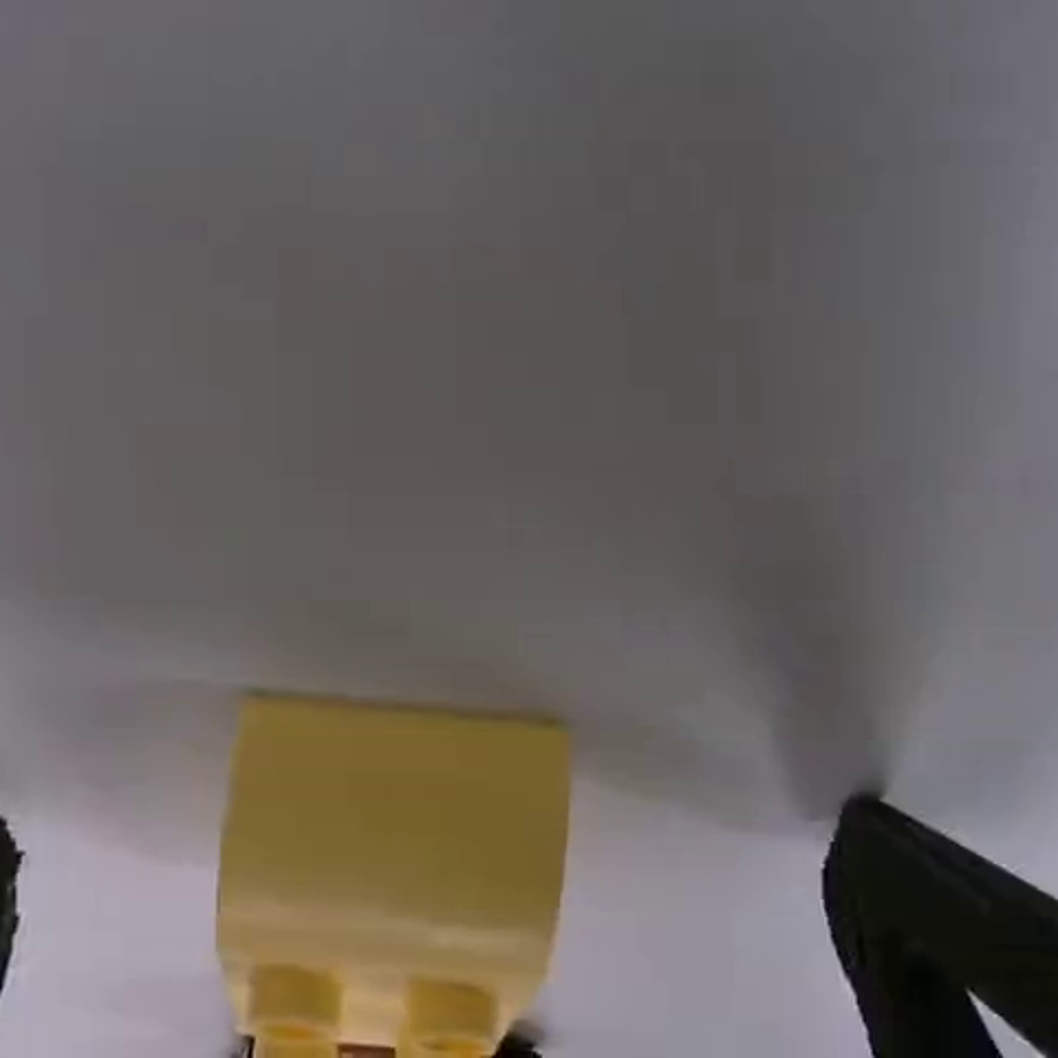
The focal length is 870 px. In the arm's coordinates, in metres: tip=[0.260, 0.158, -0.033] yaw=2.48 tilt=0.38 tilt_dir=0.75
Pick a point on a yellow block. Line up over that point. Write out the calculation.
Yellow block: at (397, 836)
Where the gripper would land: (427, 856)
Offset right in the picture ≈ -0.002 m
Offset up in the picture ≈ 0.016 m
Picture right, in the arm's axes = (cos(yaw), sin(yaw)) = (cos(2.48), sin(2.48)) = (-0.789, 0.614)
Picture up, in the arm's axes = (-sin(yaw), cos(yaw)) = (-0.614, -0.789)
Move = offset right · picture right + offset up · picture up = -0.002 · (-0.789, 0.614) + 0.016 · (-0.614, -0.789) = (-0.008, -0.014) m
New position = tip + move = (0.260, 0.158) + (-0.008, -0.014) = (0.252, 0.144) m
Distance to move = √((-0.008)² + (-0.014)²) = 0.016 m
Lined up already (within 0.02 m)? 0.016 < 0.02, so yes
